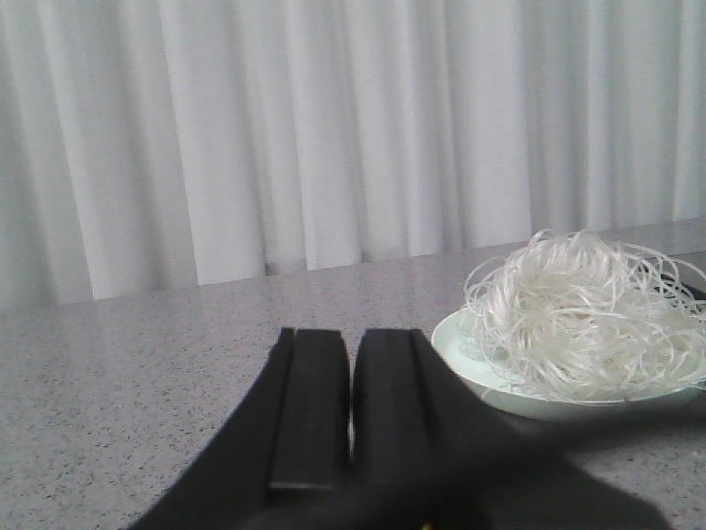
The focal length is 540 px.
- What is the distance between the camera and the surface at column 596, row 431?
- approximately 266 millimetres
- I need to know which of the surface at column 319, row 73 and the surface at column 565, row 359 is farther from the camera.
- the surface at column 319, row 73
- Let me check the distance from the surface at column 345, row 104 to the surface at column 313, row 133.
- approximately 64 millimetres
